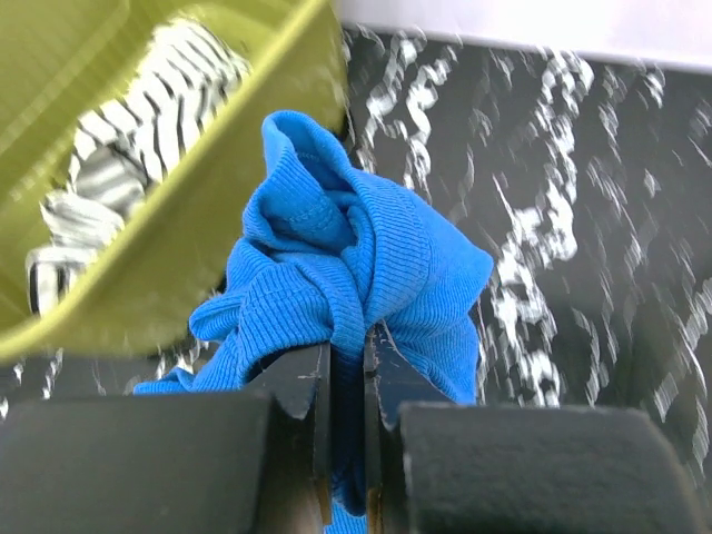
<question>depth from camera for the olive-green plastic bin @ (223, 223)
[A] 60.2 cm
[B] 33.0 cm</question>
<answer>[B]</answer>
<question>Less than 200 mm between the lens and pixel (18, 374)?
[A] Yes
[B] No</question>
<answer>[B]</answer>
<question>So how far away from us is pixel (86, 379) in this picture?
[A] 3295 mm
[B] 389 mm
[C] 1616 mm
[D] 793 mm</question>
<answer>[B]</answer>
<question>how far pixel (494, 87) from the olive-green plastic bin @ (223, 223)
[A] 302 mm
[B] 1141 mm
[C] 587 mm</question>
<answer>[A]</answer>
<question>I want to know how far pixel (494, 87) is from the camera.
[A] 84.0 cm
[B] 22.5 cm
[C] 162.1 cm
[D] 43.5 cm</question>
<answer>[D]</answer>
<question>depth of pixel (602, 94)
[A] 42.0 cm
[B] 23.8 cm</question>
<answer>[A]</answer>
